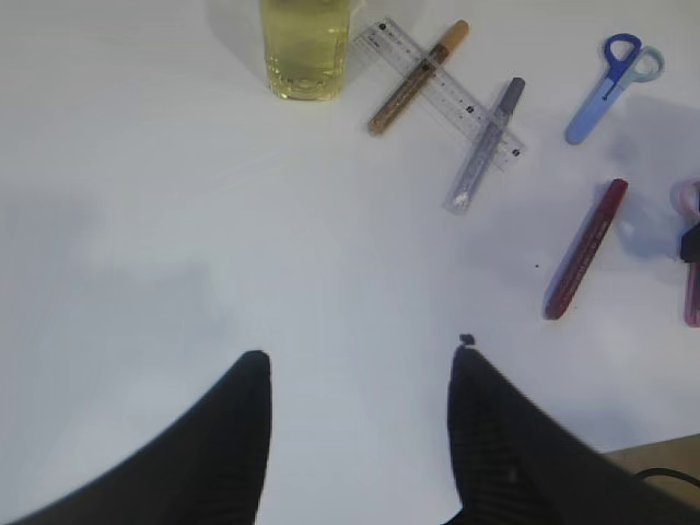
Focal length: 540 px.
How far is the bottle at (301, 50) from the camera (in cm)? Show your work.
Actual size ≈ 5.6 cm
Edges: (266, 50), (345, 50)
Size in the image = 345 − 266 = 79 px
Depth = focal length × actual size / size in the image = 540 × 5.6 / 79 = 38.3 cm
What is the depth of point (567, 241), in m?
0.421
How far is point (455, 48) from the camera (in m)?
0.457
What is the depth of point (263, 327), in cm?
38.2
